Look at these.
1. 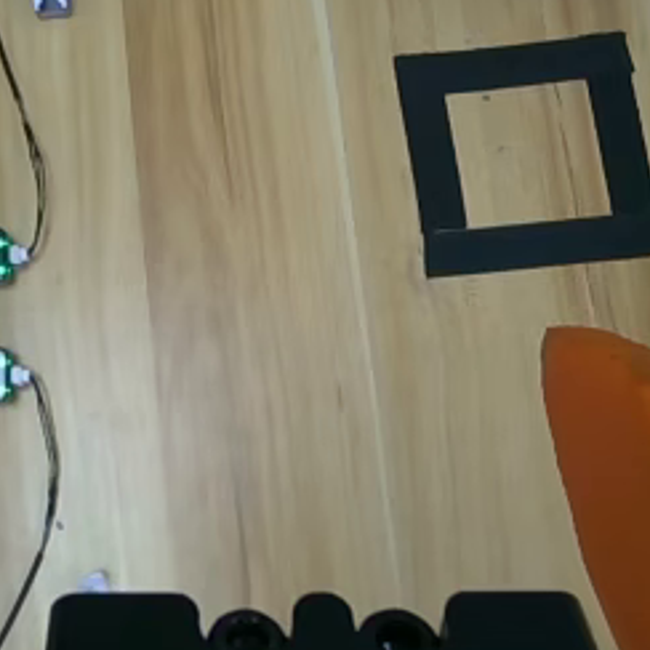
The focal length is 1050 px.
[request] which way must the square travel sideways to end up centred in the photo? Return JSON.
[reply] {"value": "left"}
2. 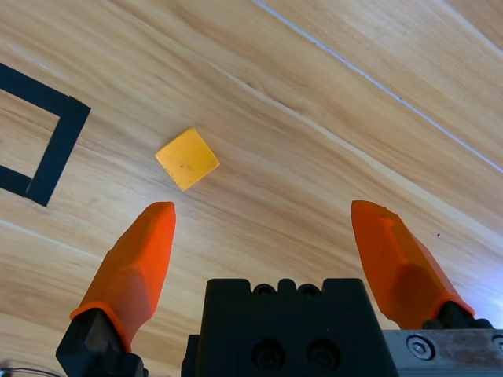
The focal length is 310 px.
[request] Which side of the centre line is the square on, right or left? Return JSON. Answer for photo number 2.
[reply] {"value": "left"}
